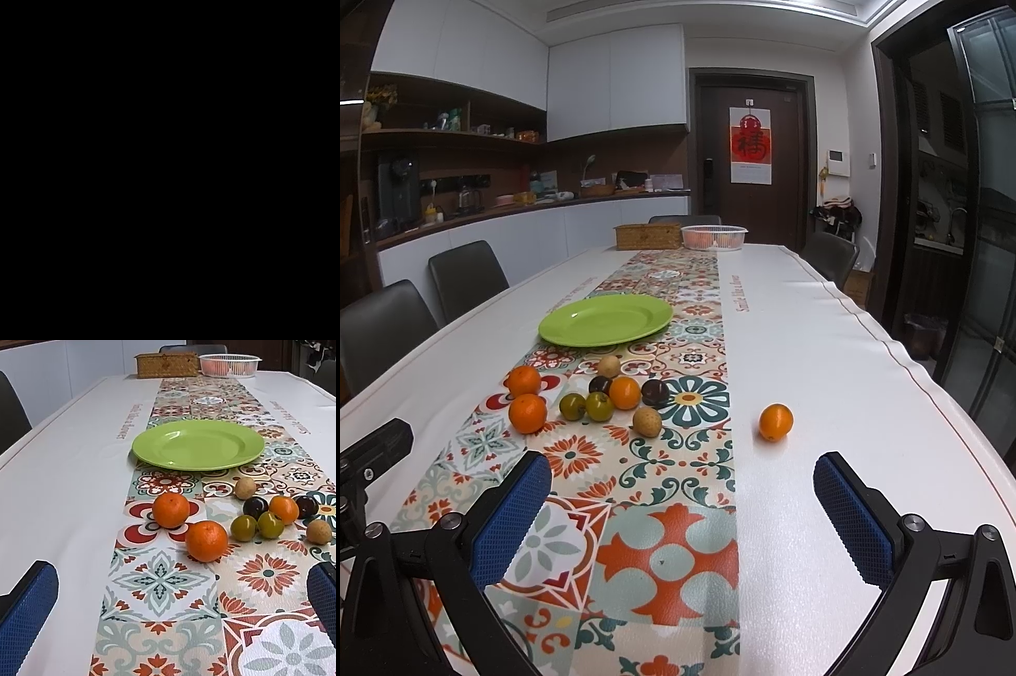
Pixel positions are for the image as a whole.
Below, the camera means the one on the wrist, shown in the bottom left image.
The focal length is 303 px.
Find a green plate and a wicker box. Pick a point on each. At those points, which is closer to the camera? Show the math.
Green plate: at (199, 444), depth ≈ 53.4 cm
Wicker box: at (166, 365), depth ≈ 118.8 cm
Depths: 53.4 < 118.8
Closer to the camera: green plate
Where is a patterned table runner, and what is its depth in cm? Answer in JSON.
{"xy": [176, 635], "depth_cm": 21.0}
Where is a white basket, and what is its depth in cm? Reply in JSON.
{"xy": [231, 365], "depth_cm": 115.1}
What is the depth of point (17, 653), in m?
0.069
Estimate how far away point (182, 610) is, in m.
0.233
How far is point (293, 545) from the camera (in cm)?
29.6
